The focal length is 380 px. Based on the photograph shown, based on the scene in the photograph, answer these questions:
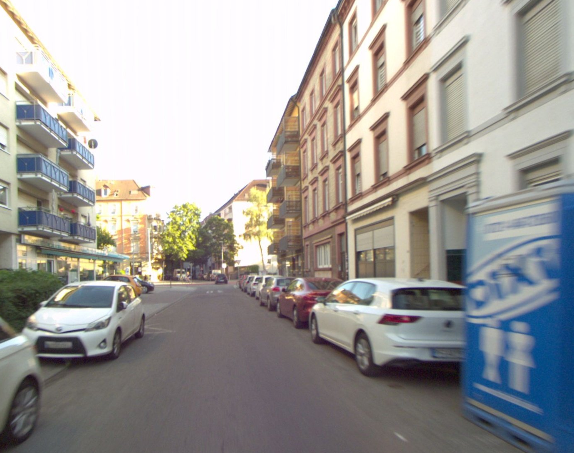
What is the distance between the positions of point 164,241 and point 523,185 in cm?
6248

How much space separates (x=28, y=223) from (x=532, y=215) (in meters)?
20.6

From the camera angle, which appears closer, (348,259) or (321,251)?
(348,259)

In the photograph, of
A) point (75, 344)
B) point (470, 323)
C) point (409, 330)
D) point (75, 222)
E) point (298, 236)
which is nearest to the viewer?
point (470, 323)

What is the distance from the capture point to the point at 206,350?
7.86 m

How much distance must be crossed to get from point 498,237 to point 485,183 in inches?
279

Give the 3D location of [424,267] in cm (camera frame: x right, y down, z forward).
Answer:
(445, 145, 1375)

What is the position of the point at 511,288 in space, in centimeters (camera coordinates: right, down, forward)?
(191, 57, 370)

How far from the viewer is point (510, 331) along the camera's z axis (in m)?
3.63

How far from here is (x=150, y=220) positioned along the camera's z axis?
68.3m

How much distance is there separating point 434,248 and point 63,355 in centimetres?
1047

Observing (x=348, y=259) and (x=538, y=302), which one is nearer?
(x=538, y=302)

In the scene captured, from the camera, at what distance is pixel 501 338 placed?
3.70 m

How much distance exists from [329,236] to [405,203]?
30.6 feet

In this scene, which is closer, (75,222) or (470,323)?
(470,323)

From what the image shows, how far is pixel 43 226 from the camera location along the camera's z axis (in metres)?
17.7

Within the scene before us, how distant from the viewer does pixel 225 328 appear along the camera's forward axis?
11.0 m

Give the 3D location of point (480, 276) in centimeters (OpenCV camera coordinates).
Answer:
(181, 51, 405)

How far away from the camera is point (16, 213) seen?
56.8 ft

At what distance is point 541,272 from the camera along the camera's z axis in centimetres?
345

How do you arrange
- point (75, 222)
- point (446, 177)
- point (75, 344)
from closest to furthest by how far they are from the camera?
point (75, 344), point (446, 177), point (75, 222)

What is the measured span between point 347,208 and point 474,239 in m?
15.9

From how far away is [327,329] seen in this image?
726 cm
